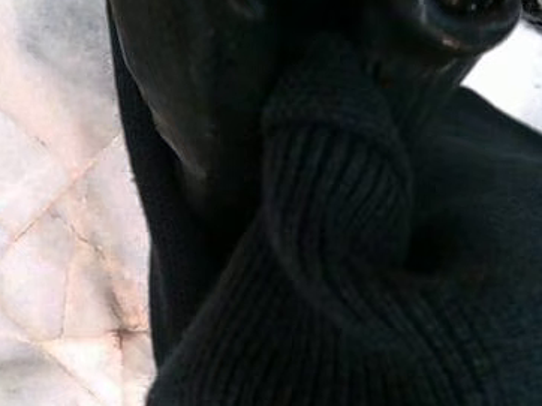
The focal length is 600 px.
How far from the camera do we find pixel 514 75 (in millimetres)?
768

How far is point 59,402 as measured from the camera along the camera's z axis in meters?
0.93

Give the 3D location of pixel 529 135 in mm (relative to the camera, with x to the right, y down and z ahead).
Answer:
(50, -13, 120)

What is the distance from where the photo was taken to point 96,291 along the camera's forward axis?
0.88m

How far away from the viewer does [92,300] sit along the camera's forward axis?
2.905 ft

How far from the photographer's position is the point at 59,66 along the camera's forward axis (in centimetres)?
79.6

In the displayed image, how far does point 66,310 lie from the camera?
88.8 centimetres

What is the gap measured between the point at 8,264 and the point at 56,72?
0.29 metres

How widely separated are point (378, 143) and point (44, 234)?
2.849ft

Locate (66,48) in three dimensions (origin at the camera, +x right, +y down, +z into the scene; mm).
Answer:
(-268, -200, 791)

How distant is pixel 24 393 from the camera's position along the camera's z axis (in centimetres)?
92.8

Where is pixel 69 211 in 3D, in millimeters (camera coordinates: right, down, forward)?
(-291, 14, 848)

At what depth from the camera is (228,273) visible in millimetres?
64

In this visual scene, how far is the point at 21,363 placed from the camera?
912 millimetres
